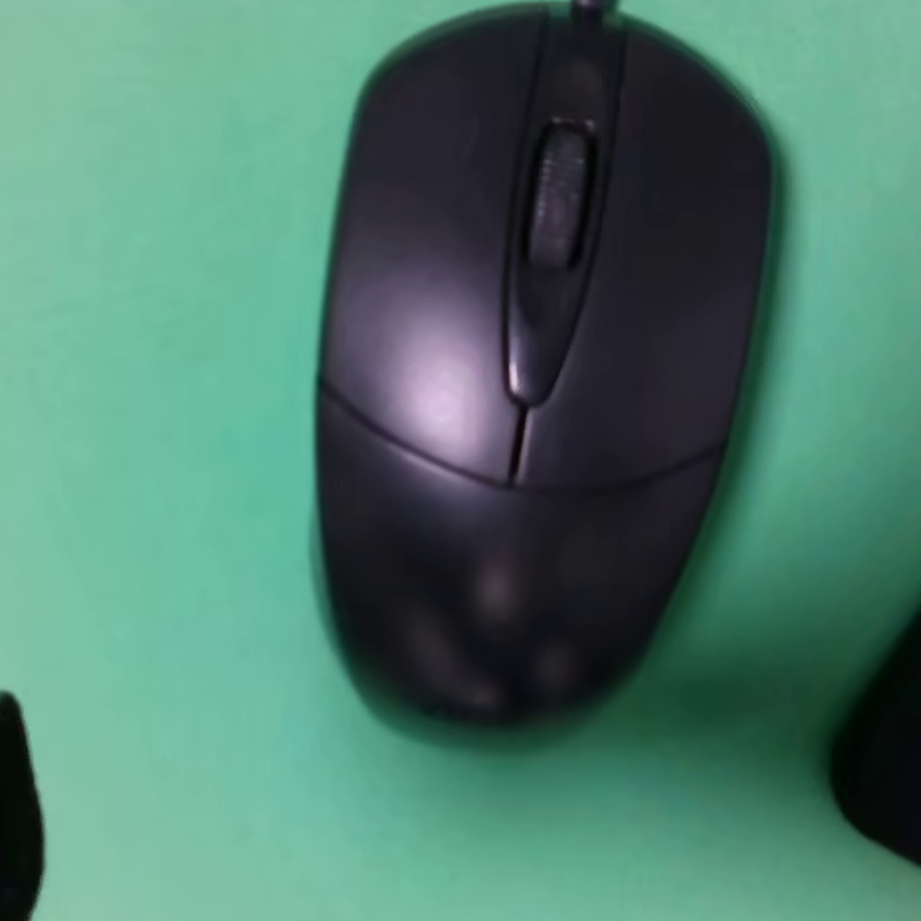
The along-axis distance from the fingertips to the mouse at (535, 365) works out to 4.1 centimetres.
